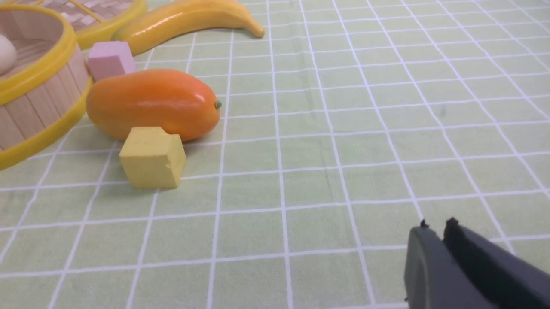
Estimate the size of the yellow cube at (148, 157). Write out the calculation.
True size ≈ 5.4 cm
Edges: (119, 157), (185, 157)
Size in the image = 185 - 119 = 66 px
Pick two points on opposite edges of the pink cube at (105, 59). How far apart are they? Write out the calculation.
True size ≈ 4.7 cm
Edges: (88, 64), (131, 53)
Size in the image = √((131 - 88)² + (64 - 53)²) = 44 px
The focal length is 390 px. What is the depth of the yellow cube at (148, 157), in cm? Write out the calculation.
Distance = focal length × true size / size in the image = 390 × 5.4 / 66 = 31.9 cm
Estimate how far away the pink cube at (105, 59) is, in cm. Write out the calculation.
Distance = focal length × true size / size in the image = 390 × 4.7 / 44 = 41.7 cm
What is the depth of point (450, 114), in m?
0.371
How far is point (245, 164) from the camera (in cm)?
33.2
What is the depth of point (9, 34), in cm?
45.4
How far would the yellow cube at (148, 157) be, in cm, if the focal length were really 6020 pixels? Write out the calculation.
Distance = focal length × true size / size in the image = 6020 × 5.4 / 66 = 492.5 cm
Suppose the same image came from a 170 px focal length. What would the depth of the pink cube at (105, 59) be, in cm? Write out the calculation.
Distance = focal length × true size / size in the image = 170 × 4.7 / 44 = 18.2 cm
